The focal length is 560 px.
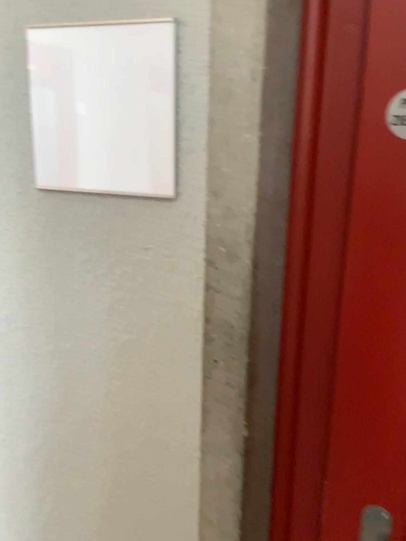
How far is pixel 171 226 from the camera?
0.73 meters

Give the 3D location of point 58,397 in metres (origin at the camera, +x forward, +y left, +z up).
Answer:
(0.87, 0.23, -0.20)

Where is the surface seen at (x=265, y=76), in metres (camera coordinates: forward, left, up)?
(0.64, -0.07, 0.23)

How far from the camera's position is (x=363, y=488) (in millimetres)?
784

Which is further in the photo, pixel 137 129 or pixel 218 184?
pixel 137 129

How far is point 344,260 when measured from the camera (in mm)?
728

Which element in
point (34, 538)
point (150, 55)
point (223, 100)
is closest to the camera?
point (223, 100)

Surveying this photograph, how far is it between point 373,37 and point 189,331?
426 millimetres

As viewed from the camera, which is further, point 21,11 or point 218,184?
point 21,11

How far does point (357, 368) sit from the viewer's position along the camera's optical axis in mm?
748

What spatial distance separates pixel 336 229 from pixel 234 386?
245 millimetres

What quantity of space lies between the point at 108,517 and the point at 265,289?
470mm

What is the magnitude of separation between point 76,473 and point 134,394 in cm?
19

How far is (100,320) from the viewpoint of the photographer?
31.9 inches

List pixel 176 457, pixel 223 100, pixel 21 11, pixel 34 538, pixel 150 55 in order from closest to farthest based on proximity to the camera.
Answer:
pixel 223 100 → pixel 150 55 → pixel 21 11 → pixel 176 457 → pixel 34 538

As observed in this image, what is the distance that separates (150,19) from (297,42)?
0.18 metres

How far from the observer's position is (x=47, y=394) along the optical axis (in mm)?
877

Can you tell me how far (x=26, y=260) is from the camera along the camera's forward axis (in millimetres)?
831

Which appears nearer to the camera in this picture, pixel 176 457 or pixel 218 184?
pixel 218 184

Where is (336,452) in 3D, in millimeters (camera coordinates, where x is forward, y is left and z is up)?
(789, -189, -257)

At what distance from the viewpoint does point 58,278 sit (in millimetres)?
819

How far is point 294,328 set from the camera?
2.54ft

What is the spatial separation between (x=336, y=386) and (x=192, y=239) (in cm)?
29
